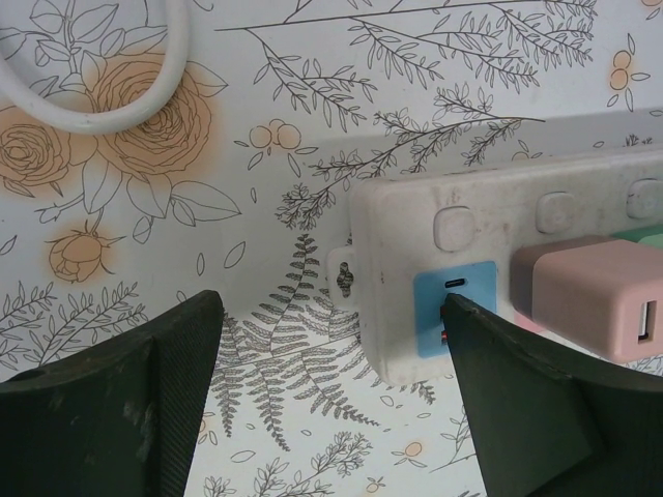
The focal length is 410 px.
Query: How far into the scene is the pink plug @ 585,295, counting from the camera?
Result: around 12.1 centimeters
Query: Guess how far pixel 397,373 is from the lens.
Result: around 15.2 centimeters
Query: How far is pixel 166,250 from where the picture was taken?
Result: around 15.3 centimeters
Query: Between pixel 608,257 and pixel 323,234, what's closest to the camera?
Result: pixel 608,257
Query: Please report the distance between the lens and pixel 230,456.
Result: around 17.9 centimeters
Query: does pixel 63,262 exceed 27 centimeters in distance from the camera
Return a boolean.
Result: false
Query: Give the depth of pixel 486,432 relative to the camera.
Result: around 10.7 centimeters
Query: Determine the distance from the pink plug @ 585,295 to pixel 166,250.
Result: around 14.3 centimeters
